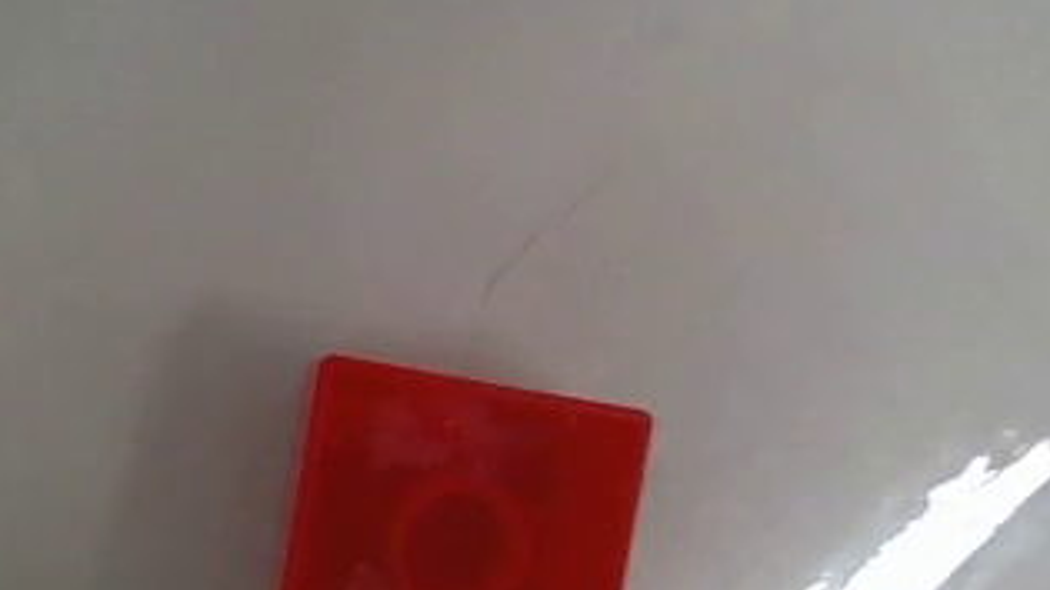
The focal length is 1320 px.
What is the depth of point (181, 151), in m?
0.139
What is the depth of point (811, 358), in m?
0.150
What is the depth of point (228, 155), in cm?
14.0
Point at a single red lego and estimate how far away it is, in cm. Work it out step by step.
Pixel: (458, 548)
Edges: (287, 523), (625, 582)
Span in the image = sqrt((625 - 287)**2 + (582 - 523)**2) = 343 px
True span ~ 3.2 cm
Depth = focal length * true span / span in the image = 1320 * 3.2 / 343 = 12.3 cm
